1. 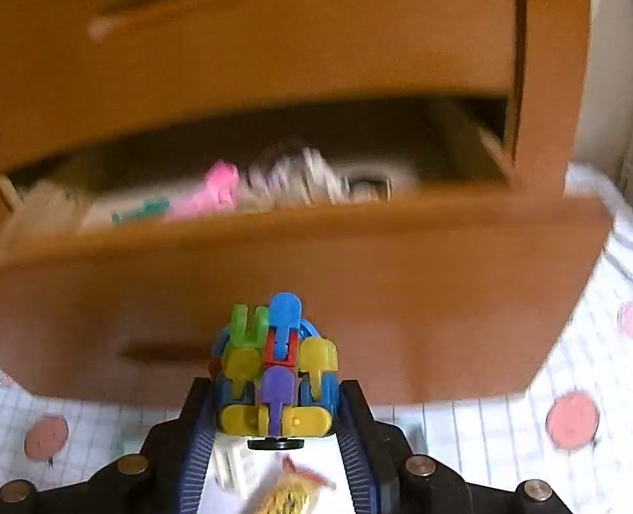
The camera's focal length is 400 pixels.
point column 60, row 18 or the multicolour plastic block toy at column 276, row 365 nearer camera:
the multicolour plastic block toy at column 276, row 365
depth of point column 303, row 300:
16 cm
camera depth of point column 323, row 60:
20 cm
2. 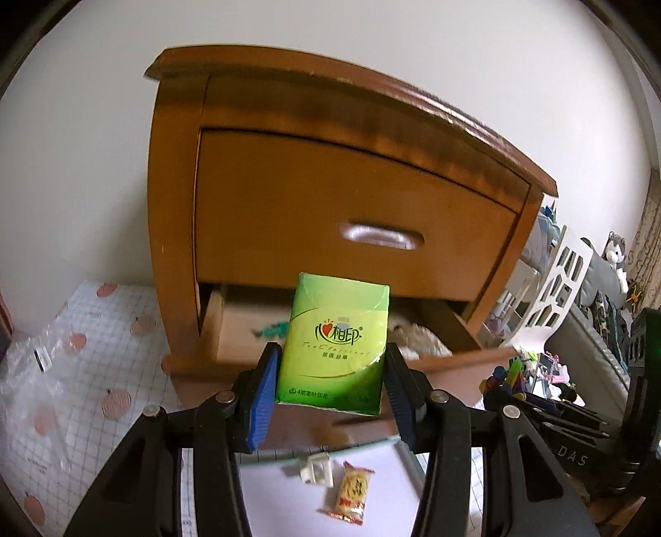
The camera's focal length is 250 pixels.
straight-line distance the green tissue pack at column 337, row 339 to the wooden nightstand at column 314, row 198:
15 cm
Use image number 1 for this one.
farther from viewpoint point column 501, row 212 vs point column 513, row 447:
point column 513, row 447
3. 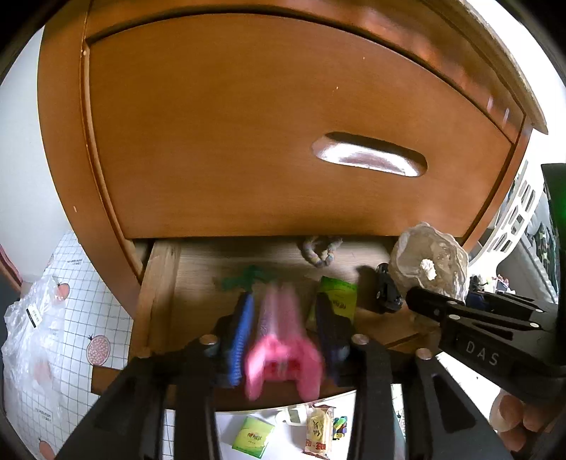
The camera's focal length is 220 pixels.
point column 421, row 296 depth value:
13 cm
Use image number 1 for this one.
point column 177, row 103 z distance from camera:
21 cm
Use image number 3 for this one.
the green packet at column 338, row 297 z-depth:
22 cm
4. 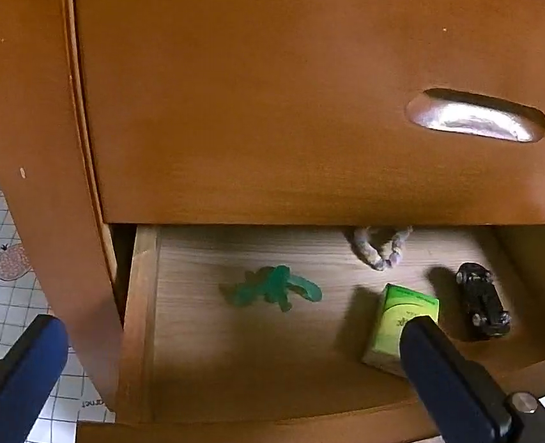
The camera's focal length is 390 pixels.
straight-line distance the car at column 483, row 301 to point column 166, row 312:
25 cm
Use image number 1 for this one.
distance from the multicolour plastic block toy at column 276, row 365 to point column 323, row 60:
16 cm
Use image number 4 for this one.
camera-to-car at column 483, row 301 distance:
28 cm
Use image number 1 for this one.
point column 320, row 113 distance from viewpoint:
41 cm
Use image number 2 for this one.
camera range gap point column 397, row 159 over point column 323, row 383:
11 cm
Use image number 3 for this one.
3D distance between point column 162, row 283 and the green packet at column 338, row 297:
18 cm
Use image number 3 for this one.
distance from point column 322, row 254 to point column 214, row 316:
16 cm
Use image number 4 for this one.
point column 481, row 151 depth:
19 cm
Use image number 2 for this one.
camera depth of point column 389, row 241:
26 cm
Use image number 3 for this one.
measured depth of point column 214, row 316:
21 cm
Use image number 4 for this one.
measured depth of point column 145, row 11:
12 cm
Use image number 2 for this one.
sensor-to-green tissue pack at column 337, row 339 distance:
11 cm
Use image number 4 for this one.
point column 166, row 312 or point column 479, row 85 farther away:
point column 166, row 312
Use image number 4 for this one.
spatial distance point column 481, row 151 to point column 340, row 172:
8 cm
